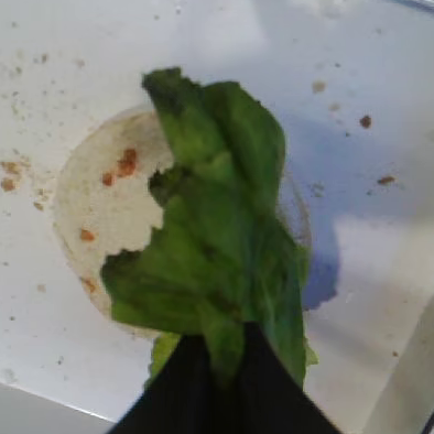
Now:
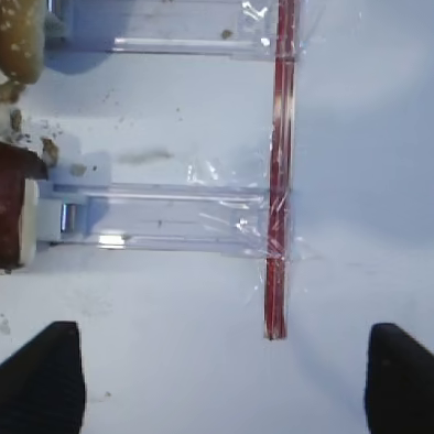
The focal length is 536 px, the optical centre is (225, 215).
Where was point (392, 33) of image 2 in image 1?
out of view
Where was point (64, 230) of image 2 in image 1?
out of view
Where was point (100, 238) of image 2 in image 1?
out of view
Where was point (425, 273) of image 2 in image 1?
out of view
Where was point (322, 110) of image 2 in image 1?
out of view
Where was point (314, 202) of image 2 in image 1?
out of view
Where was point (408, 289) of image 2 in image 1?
out of view
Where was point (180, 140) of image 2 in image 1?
out of view
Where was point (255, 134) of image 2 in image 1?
out of view
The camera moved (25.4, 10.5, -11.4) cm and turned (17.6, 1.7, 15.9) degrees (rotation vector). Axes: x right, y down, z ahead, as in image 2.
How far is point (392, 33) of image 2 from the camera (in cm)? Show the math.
Match in image 1: out of view, so can't triangulate
Depth by eye ~ 28.7 cm
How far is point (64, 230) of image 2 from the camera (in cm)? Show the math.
Match in image 1: out of view, so can't triangulate
Depth by eye ~ 26.5 cm
